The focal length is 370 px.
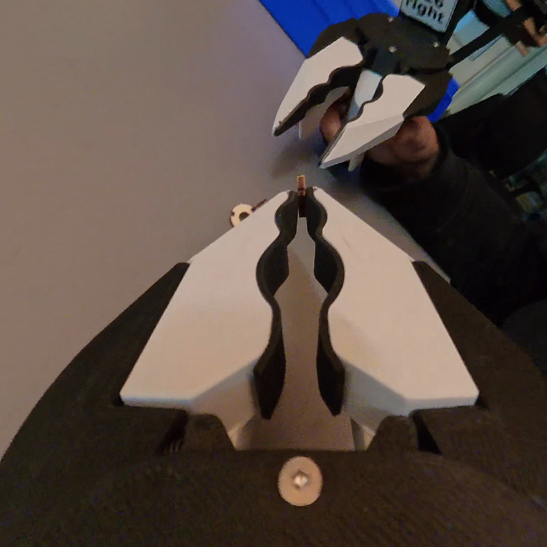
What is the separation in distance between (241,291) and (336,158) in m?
0.143

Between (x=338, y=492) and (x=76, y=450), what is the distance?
0.131ft

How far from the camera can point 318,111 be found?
258 mm

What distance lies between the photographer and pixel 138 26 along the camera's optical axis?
246mm

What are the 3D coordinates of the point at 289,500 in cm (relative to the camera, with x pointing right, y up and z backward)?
(0.2, -2.9, -5.3)

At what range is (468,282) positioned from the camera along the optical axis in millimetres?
387

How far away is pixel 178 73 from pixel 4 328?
7.85 inches

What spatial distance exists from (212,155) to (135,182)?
0.064 m

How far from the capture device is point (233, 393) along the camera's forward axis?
0.071 metres

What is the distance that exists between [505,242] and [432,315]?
0.360 m

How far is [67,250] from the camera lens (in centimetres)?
15.3

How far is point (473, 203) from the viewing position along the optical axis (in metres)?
0.352

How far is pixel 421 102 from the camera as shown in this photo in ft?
0.728

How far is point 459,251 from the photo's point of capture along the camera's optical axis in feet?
1.214

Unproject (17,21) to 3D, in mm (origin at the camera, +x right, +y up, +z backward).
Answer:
(-127, 128, -184)

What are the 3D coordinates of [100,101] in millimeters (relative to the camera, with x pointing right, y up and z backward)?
(-91, 93, -196)

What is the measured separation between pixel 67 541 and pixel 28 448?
19 mm

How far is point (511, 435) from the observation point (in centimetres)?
6.0
